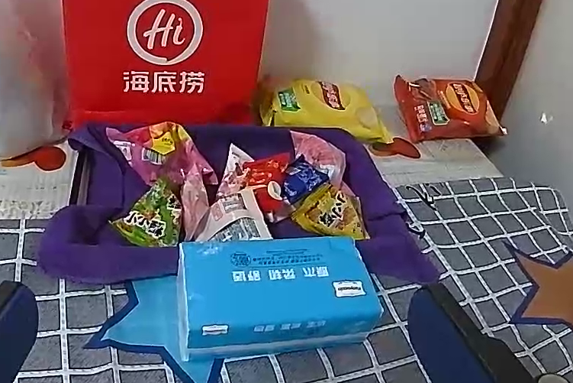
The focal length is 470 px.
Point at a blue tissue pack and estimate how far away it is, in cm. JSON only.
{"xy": [279, 294], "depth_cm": 34.4}
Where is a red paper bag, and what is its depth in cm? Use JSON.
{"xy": [165, 1], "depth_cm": 48.5}
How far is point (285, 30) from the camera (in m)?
0.65
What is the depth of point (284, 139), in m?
0.58
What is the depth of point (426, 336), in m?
0.10
